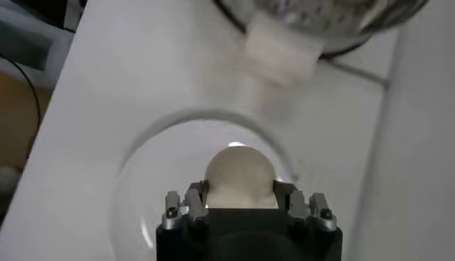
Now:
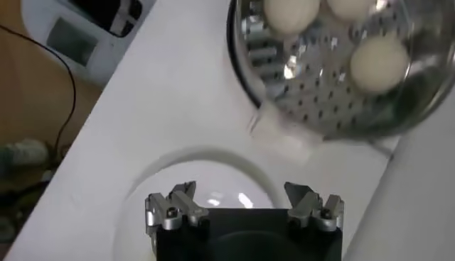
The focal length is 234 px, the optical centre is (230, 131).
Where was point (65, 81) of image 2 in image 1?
[25, 95]
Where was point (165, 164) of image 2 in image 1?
[153, 135]
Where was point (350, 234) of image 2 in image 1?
[362, 172]
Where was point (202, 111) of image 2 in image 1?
[182, 70]
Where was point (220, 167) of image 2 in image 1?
[214, 125]
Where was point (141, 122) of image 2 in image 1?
[117, 92]
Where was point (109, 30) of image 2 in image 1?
[63, 26]
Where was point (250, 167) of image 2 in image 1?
[246, 121]
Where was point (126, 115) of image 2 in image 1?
[97, 88]
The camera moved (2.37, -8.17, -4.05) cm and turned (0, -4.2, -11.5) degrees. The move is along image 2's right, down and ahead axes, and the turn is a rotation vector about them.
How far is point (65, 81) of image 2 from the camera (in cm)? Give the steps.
Same point in image 1: (25, 95)
Lens distortion: small
Without the rotation = (25, 95) rotated by (0, 4.2, 11.5) degrees = (64, 61)
Shift in y = 61 - 81 = -20 px
Pixels from centre = 61 - 131 = -70 px
Depth = (focal length · move down - pixels from centre · move ahead) / shift = (234 · (-8.17) - (-70) · (-4.05)) / (-20) = (-1911.78 - 283.5) / (-20) = -2195.28 / (-20) = 109.8 cm
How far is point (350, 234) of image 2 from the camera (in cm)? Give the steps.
Same point in image 1: (362, 172)
Lens distortion: small
Without the rotation = (362, 172) rotated by (0, 4.2, 11.5) degrees = (374, 202)
Shift in y = 202 - 234 = -32 px
Pixels from centre = 202 - 131 = 71 px
Depth = (focal length · move down - pixels from centre · move ahead) / shift = (234 · (-8.17) - 71 · (-4.05)) / (-32) = (-1911.78 - (-287.55)) / (-32) = -1624.23 / (-32) = 50.8 cm
